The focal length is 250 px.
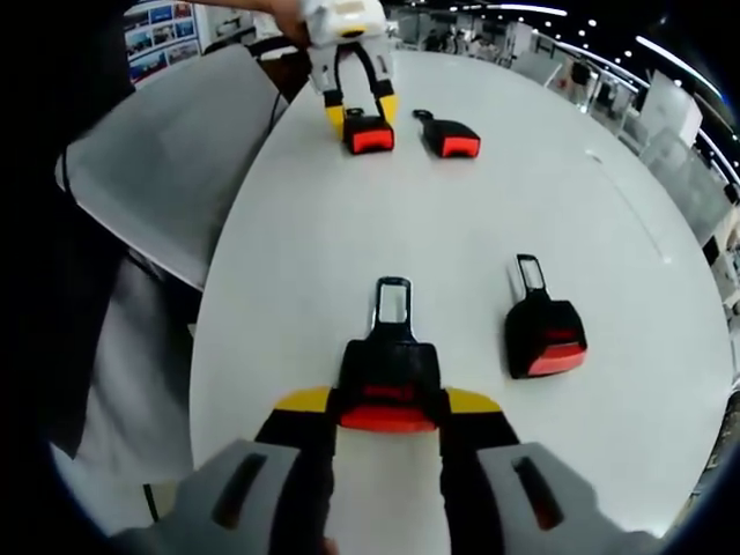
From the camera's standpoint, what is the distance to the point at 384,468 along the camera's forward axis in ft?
0.346

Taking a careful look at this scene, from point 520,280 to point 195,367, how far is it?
248mm

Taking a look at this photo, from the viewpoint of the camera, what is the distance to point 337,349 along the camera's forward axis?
0.462ft

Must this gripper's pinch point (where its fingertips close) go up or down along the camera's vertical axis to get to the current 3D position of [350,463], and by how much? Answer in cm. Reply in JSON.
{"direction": "down", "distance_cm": 3.6}

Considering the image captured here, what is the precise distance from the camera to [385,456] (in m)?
0.109

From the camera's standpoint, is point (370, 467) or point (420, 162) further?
point (420, 162)

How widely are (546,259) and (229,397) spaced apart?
0.850ft

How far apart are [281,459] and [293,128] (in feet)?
1.281

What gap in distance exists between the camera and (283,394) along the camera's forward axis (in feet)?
0.416

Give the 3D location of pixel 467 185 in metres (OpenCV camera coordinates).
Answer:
(0.088, -0.096, 0.215)

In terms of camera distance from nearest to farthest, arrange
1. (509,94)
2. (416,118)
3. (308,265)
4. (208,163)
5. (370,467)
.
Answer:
1. (370,467)
2. (308,265)
3. (208,163)
4. (416,118)
5. (509,94)

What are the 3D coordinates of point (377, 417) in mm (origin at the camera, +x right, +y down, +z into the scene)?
(0, 62, 101)

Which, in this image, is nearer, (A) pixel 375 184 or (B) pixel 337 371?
(B) pixel 337 371

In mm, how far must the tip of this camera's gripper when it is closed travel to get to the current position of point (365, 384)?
24

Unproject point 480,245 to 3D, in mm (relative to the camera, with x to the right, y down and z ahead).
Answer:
(79, -30, 177)

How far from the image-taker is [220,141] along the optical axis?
224mm

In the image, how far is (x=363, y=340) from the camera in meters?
0.131

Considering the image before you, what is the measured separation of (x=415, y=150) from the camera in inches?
9.75

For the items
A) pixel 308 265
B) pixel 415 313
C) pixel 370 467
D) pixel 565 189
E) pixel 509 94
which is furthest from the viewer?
pixel 509 94

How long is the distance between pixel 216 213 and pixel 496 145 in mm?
358

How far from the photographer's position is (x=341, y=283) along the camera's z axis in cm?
16.3

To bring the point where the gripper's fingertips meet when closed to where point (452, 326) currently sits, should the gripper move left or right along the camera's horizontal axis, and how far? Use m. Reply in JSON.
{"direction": "right", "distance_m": 0.042}

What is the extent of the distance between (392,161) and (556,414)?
26.9 cm

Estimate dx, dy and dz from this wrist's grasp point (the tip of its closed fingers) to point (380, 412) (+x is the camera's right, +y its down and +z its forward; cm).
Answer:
(-0.3, -0.3, -2.4)

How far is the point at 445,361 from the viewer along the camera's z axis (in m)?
0.135

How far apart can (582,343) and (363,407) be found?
12.9 cm

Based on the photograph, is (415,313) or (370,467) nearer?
(370,467)
